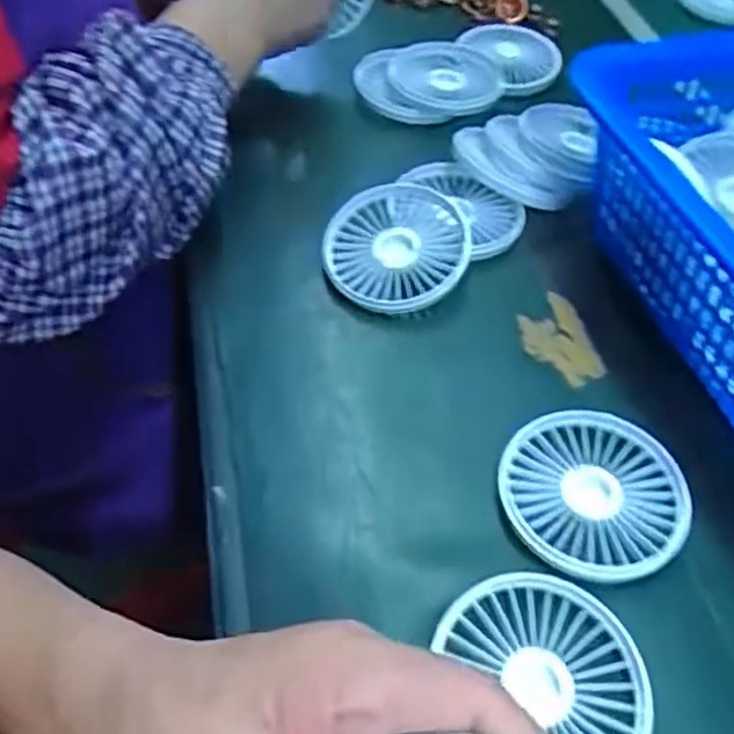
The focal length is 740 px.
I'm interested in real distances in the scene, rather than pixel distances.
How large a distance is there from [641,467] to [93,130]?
1.042 feet

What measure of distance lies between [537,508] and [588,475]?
32 millimetres

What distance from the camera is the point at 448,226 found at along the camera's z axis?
462 millimetres

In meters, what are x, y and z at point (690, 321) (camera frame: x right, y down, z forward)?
(0.177, -0.025, 0.395)

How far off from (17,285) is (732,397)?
362 millimetres

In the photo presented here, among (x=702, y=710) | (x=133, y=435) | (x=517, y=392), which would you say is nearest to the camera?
(x=702, y=710)

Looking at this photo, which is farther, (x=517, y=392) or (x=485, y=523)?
(x=517, y=392)

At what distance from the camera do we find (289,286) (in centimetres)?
45.2

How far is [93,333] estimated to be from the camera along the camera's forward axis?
0.491 meters

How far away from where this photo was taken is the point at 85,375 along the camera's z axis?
0.513 meters

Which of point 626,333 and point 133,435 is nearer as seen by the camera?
point 626,333

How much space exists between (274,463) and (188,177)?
164 millimetres

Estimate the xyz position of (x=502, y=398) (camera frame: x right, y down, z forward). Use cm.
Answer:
(7.4, 1.7, 39.9)

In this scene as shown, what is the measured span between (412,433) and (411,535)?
5.7 cm

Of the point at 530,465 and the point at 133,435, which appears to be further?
the point at 133,435

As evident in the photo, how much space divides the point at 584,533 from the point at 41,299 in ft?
0.932

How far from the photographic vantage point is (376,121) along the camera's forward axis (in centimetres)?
57.8

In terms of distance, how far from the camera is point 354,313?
441mm

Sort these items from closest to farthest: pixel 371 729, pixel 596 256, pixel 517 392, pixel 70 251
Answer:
1. pixel 371 729
2. pixel 70 251
3. pixel 517 392
4. pixel 596 256

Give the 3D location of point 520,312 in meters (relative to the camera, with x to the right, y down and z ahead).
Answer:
(0.096, -0.034, 0.457)

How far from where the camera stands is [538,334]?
1.434ft

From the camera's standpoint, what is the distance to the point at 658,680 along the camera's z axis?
1.040 feet

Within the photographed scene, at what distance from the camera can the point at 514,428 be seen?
384 millimetres
